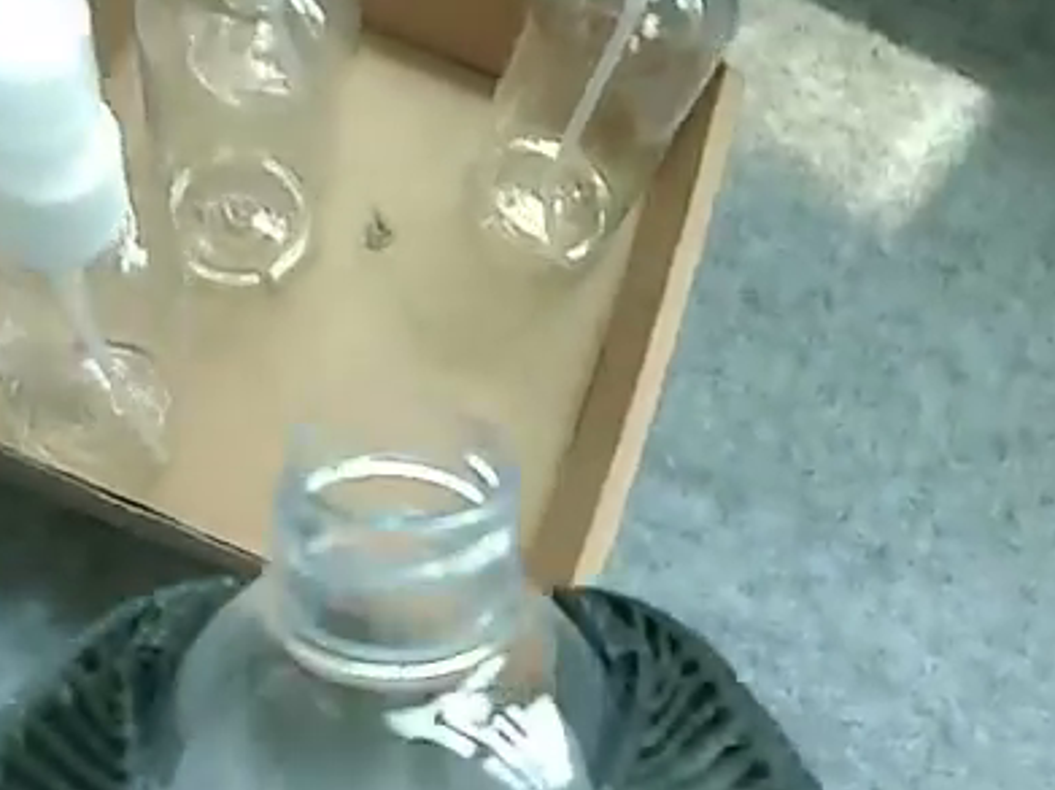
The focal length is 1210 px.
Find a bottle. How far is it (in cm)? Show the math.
Position in the image: (246, 9)
Edge pixels: (136, 9), (357, 9)
Apparent size = 357 - 136 = 221 px
Physical size ~ 4.0 cm
Depth = focal length * physical size / apparent size = 1210 * 4.0 / 221 = 21.9 cm
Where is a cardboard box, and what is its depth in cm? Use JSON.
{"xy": [570, 373], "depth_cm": 30.1}
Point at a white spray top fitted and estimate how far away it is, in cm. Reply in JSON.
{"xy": [39, 144], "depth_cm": 15.6}
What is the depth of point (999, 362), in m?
0.326
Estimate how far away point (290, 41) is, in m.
0.218
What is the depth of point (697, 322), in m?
0.313
